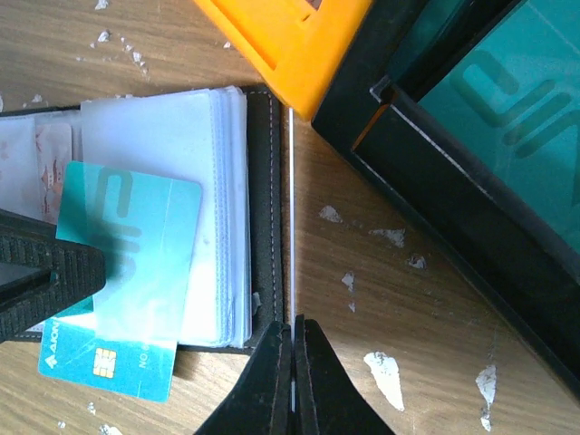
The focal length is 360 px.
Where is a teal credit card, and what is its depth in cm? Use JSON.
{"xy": [136, 217], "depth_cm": 13.3}
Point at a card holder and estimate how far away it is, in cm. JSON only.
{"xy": [265, 109], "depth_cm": 13.9}
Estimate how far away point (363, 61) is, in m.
0.081
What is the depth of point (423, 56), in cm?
9.6
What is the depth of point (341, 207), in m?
0.134
